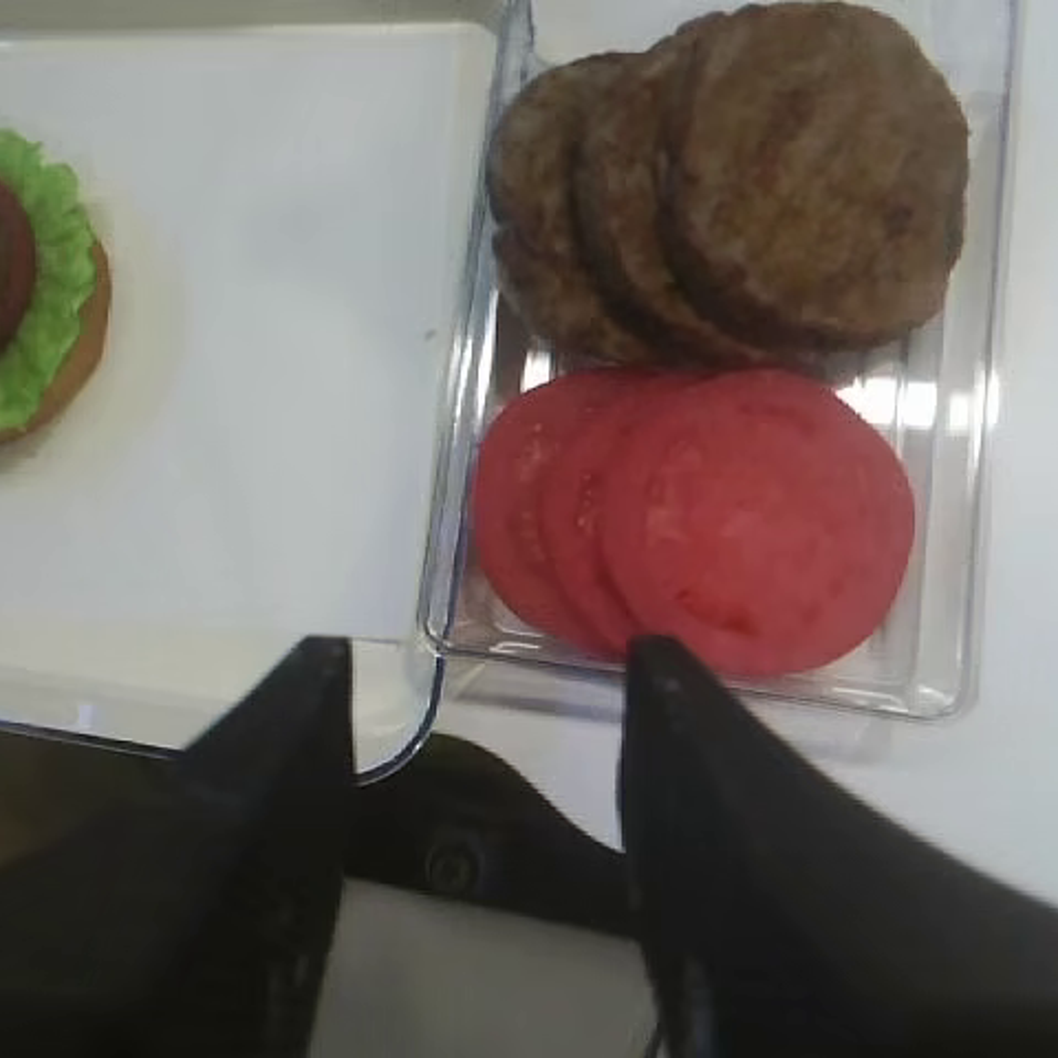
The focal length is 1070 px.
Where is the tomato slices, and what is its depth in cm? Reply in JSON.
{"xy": [695, 519], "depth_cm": 28.0}
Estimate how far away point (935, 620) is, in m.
0.293
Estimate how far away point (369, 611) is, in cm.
32.9
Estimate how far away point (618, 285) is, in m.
0.277
